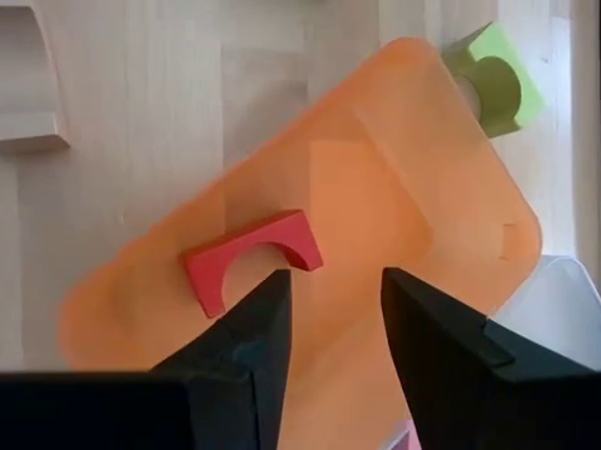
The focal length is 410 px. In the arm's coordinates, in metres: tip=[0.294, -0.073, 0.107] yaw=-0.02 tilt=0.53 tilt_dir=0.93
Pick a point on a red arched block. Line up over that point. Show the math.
Red arched block: at (283, 230)
Where the gripper would land: (247, 271)
Gap right in the image: about 0.010 m
Gap up in the image: about 0.020 m
Image right, in the arm's axes = (cos(yaw), sin(yaw)) = (cos(-0.02), sin(-0.02)) = (1.000, -0.020)
Image up, in the arm's axes = (-sin(yaw), cos(yaw)) = (0.020, 1.000)
Move = gap right * image right + gap up * image up = 0.010 * (1.000, -0.020) + 0.020 * (0.020, 1.000) = (0.010, 0.020) m
New position = tip + move = (0.294, -0.073) + (0.010, 0.020) = (0.304, -0.053) m
Length of the move = sqrt(0.010^2 + 0.020^2) = 0.022 m
Lined up before the move (within 0.02 m)? 0.022 >= 0.02, so no
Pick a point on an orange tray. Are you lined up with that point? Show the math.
Orange tray: at (383, 163)
Where the gripper would land: (247, 271)
Gap right in the image: about 0.082 m
Gap up in the image: about 0.064 m
Image right, in the arm's axes = (cos(yaw), sin(yaw)) = (cos(-0.02), sin(-0.02)) = (1.000, -0.020)
Image up, in the arm's axes = (-sin(yaw), cos(yaw)) = (0.020, 1.000)
Move = gap right * image right + gap up * image up = 0.082 * (1.000, -0.020) + 0.064 * (0.020, 1.000) = (0.083, 0.062) m
New position = tip + move = (0.294, -0.073) + (0.083, 0.062) = (0.377, -0.011) m
Length of the move = sqrt(0.083^2 + 0.062^2) = 0.104 m
Lined up (within 0.02 m)? 0.104 >= 0.02, so no
